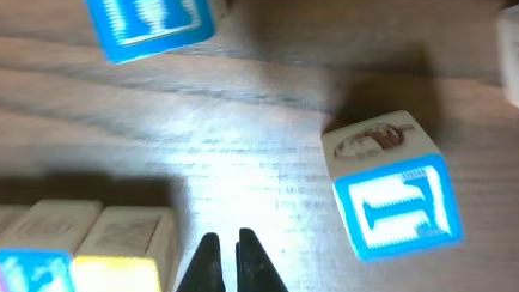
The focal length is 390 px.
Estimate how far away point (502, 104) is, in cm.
12.3
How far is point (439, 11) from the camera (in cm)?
11.6
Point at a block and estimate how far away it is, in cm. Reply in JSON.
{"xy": [386, 169], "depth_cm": 10.5}
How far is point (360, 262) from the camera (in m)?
0.155
